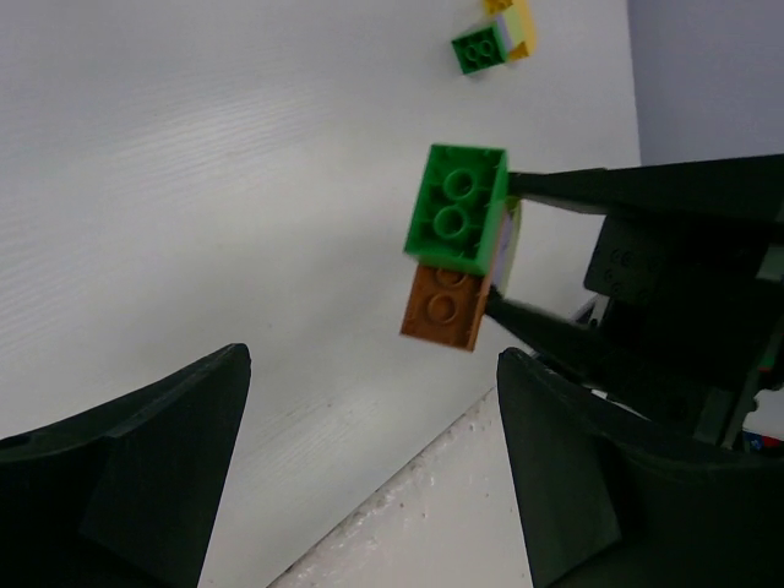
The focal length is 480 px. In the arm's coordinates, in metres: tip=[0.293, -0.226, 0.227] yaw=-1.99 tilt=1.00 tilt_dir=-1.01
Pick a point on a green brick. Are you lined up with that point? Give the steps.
Green brick: at (458, 211)
Where the gripper would land if lowered straight down: (171, 300)
Error right in the picture ≈ 0.052 m
Error up in the picture ≈ 0.047 m
Picture right, in the arm's axes = (cos(yaw), sin(yaw)) = (cos(-1.99), sin(-1.99)) = (-0.407, -0.913)
Picture up, in the arm's axes = (-sin(yaw), cos(yaw)) = (0.913, -0.407)
Move = error right × picture right + error up × picture up = 0.052 × (-0.407, -0.913) + 0.047 × (0.913, -0.407) = (0.022, -0.067) m
New position = tip + move = (0.293, -0.226) + (0.022, -0.067) = (0.315, -0.293) m
Distance to move = √(0.022² + (-0.067)²) = 0.071 m
Lined up (within 0.02 m)? 0.071 ≥ 0.02, so no
